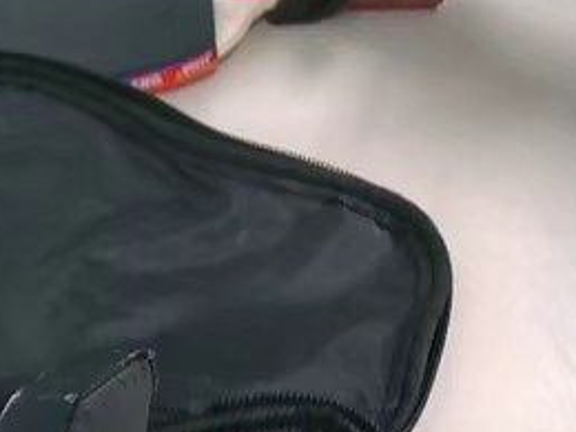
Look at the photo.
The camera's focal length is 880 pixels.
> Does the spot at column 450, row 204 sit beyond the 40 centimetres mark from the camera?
No.
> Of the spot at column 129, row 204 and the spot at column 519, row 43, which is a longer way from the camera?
The spot at column 519, row 43.
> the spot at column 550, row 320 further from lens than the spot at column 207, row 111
No.
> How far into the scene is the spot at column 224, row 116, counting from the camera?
About 35.2 centimetres.
